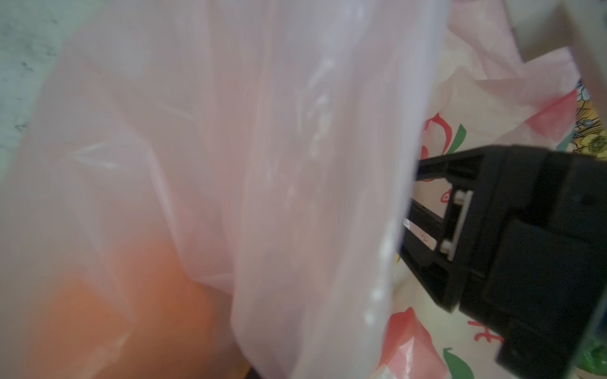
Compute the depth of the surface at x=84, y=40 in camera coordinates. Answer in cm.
I'd say 11.0 cm.
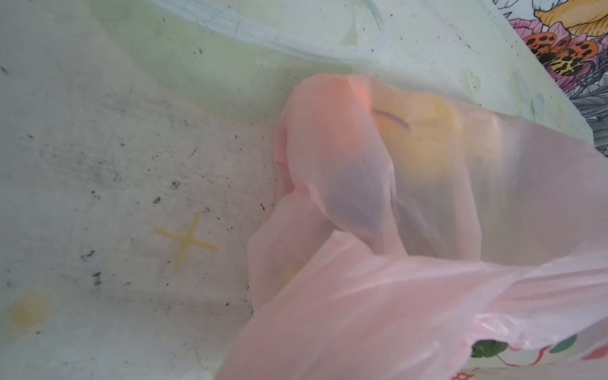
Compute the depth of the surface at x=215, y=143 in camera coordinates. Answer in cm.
I'd say 16.9 cm.
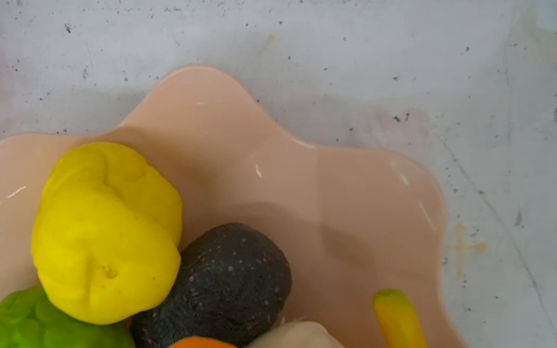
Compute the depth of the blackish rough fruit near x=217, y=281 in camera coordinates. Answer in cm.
I'd say 16.0 cm.
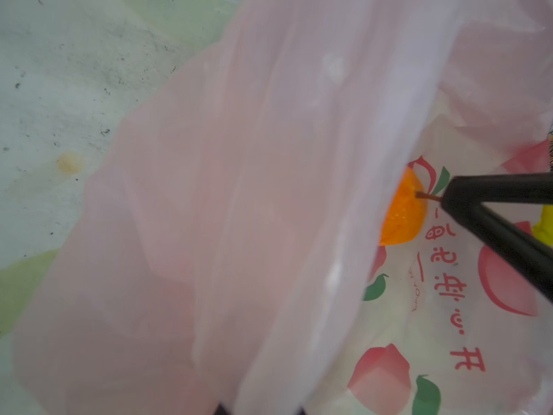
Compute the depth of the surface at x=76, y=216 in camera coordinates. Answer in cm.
I'd say 12.1 cm.
